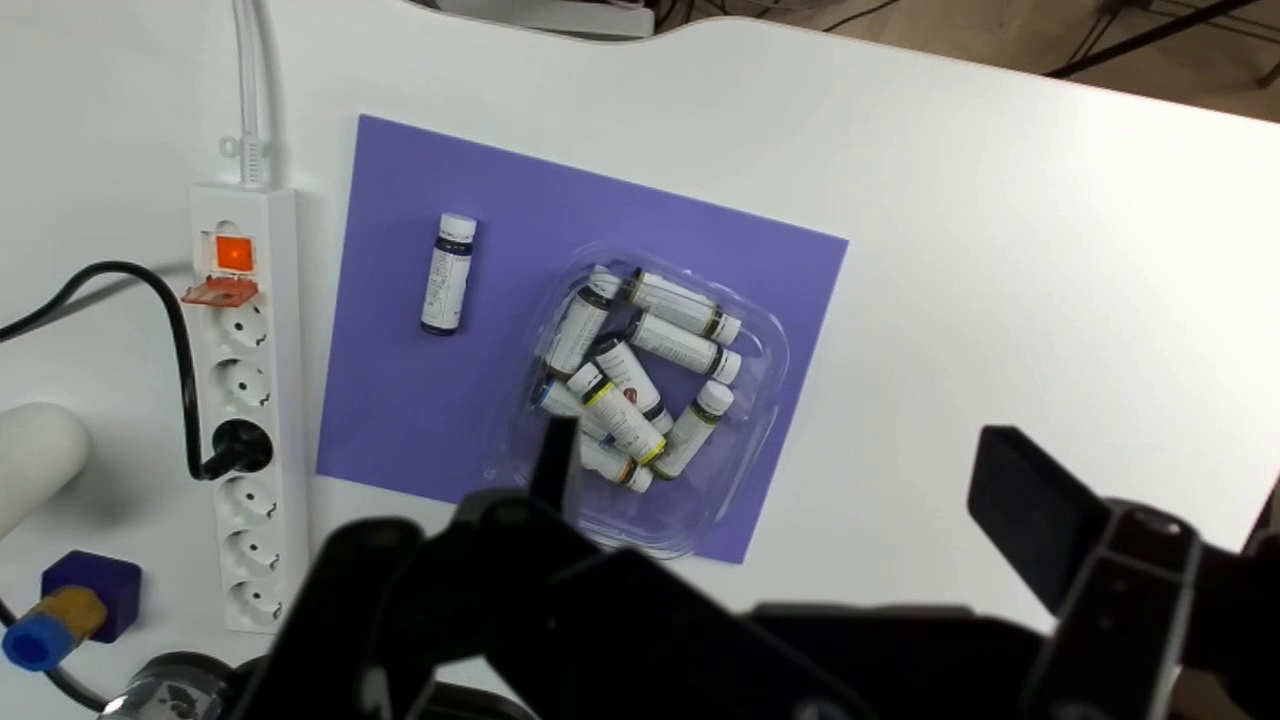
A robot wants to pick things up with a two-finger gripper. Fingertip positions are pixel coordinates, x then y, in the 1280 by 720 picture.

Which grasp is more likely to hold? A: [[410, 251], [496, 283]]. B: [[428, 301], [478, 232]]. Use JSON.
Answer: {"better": "A", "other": "too_narrow"}

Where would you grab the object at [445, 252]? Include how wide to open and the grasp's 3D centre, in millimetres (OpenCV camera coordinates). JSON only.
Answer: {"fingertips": [[420, 263], [485, 279]], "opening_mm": 44, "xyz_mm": [-127, -61, 488]}

